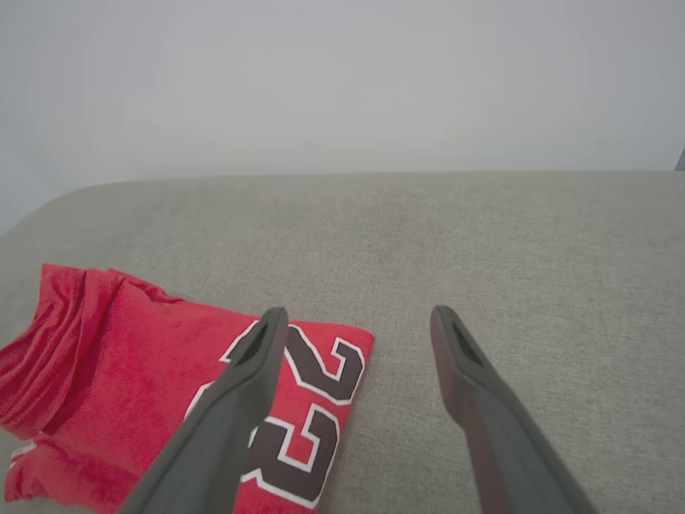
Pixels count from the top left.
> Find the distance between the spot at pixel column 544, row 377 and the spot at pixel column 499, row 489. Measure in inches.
roughly 6.8 in
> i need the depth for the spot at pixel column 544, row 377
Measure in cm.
roughly 20.5 cm
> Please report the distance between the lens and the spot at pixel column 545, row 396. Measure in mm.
roughly 197 mm
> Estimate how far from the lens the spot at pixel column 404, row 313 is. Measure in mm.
roughly 255 mm
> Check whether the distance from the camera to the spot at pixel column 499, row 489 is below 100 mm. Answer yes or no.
yes
